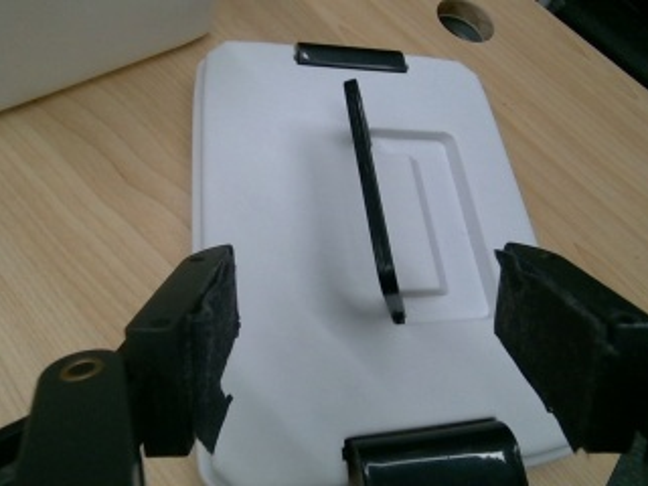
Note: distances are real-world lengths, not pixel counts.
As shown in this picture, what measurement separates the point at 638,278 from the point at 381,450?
218 millimetres

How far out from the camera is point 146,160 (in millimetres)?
237

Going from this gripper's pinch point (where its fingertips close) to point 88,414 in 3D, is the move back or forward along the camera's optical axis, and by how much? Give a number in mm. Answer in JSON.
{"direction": "back", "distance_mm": 55}

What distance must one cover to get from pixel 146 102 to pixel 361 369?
19.1 centimetres

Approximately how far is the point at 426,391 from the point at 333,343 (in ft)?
0.147

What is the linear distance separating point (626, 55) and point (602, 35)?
110mm

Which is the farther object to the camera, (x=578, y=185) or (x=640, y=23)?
(x=640, y=23)

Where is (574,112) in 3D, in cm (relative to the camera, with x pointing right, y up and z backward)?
(19.1, 10.0, -33.2)

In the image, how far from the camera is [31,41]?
0.210 metres

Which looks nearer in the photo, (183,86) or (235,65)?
(235,65)

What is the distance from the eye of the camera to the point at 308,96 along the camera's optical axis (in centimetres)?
24.6

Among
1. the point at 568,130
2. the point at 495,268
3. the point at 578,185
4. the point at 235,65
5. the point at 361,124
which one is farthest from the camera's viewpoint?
the point at 568,130

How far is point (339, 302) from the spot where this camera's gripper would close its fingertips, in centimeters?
8.7

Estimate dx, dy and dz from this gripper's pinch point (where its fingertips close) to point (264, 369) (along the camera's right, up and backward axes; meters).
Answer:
(-0.034, -0.045, -0.065)

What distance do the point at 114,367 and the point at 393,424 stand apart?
0.139 meters

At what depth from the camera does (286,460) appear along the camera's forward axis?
0.165m

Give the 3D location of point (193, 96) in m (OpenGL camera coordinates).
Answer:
(-0.078, 0.088, -0.263)

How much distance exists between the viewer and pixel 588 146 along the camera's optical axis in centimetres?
31.9

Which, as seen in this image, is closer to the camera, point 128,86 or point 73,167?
point 73,167

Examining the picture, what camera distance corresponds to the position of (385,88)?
260 millimetres

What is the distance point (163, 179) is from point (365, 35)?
18.5 cm

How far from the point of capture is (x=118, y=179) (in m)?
0.229

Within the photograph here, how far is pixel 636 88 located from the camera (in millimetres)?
363

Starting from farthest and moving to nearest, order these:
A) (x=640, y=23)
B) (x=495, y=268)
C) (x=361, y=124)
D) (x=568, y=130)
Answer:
1. (x=640, y=23)
2. (x=568, y=130)
3. (x=495, y=268)
4. (x=361, y=124)

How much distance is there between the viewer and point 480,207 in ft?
0.781

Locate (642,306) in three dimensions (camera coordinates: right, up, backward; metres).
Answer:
(0.197, -0.039, -0.267)

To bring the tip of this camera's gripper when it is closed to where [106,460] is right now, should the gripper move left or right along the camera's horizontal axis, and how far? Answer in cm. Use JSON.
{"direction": "left", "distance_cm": 3.5}
